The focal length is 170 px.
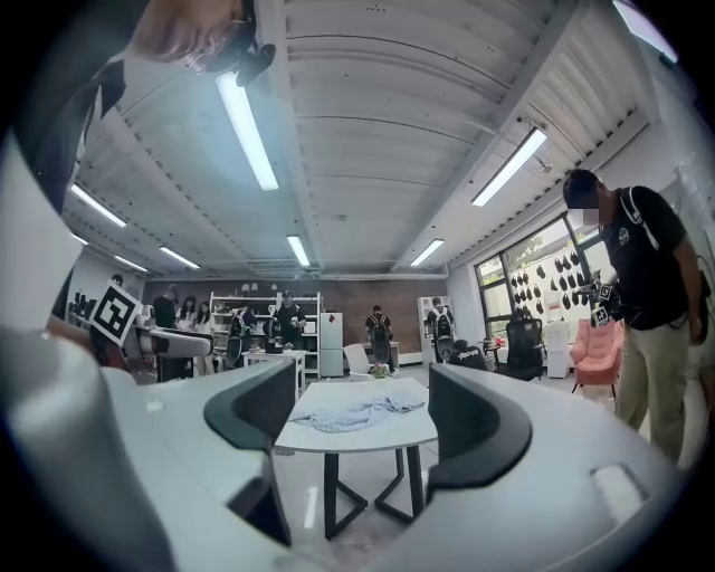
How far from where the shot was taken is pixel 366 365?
2.309 m

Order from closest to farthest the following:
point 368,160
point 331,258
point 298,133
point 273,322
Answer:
point 298,133, point 368,160, point 273,322, point 331,258

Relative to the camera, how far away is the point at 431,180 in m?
1.943

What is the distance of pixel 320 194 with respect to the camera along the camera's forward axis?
217.0 centimetres

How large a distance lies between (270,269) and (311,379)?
112.09 inches

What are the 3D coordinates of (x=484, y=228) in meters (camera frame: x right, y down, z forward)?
(2.570, -1.115, 2.999)

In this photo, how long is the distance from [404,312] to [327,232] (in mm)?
3118

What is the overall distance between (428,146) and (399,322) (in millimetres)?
4161

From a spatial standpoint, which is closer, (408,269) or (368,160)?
(368,160)

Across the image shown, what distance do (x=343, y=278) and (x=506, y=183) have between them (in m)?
4.056

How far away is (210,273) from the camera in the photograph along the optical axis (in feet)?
13.909

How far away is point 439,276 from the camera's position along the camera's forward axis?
192.06 inches

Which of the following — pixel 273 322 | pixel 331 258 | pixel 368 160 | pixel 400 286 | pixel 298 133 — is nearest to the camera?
pixel 298 133

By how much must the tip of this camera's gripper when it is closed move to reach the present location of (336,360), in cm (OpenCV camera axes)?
(-58.2, 178.4, 356.2)

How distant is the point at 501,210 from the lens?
241.0cm

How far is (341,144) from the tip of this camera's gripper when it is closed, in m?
2.030

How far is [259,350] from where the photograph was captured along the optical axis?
208.3 cm

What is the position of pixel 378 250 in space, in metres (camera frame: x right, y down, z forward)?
(0.380, -0.727, 3.934)

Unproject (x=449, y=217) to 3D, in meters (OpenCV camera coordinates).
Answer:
(1.573, -1.155, 2.720)

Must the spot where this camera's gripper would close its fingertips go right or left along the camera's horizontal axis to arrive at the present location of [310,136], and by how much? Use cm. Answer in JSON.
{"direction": "left", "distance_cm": 51.9}

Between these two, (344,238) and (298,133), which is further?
(344,238)

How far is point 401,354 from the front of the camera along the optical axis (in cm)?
440.9

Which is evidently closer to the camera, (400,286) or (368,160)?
(368,160)

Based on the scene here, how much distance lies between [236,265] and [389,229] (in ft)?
13.602

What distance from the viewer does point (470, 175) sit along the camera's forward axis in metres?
1.586

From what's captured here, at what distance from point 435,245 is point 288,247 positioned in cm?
307.0

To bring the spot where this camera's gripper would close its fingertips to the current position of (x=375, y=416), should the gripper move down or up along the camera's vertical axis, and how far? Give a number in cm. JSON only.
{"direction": "down", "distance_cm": 50.0}
